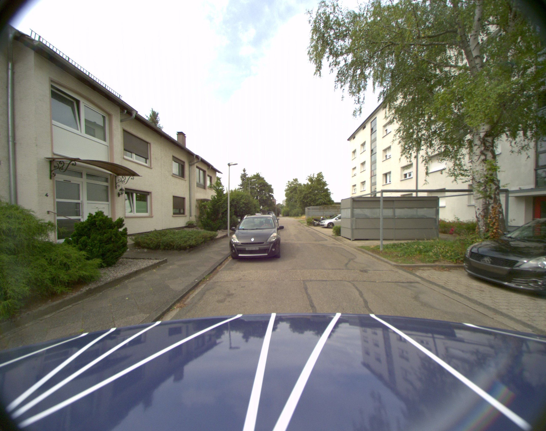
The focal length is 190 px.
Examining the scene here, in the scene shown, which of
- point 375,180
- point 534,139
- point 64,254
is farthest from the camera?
point 375,180

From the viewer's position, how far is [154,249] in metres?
6.66

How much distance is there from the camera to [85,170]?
21.5ft

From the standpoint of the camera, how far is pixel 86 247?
4136 millimetres

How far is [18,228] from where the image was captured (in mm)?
2927

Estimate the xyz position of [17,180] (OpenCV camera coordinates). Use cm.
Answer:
(-691, -101, 517)

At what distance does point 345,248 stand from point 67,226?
987 cm

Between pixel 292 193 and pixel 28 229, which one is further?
pixel 292 193

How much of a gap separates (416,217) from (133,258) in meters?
12.6

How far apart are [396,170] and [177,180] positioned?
20482mm

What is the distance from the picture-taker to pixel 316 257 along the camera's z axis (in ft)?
23.7

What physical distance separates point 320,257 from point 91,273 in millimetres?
6307

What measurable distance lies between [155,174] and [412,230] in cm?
1437

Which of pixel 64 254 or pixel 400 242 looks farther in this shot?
pixel 400 242

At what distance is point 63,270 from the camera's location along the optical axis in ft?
10.2

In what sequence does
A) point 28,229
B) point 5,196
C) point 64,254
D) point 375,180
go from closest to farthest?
point 28,229 → point 64,254 → point 5,196 → point 375,180

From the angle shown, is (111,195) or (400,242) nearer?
(111,195)

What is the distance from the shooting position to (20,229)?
2.88m

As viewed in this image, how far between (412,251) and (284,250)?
4725 mm

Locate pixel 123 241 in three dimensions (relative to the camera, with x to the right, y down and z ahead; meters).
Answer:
(-3.80, 0.61, 4.82)

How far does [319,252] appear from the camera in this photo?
798 centimetres

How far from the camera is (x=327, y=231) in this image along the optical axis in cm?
1769

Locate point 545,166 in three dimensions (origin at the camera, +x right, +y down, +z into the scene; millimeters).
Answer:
(13237, -2464, 9345)
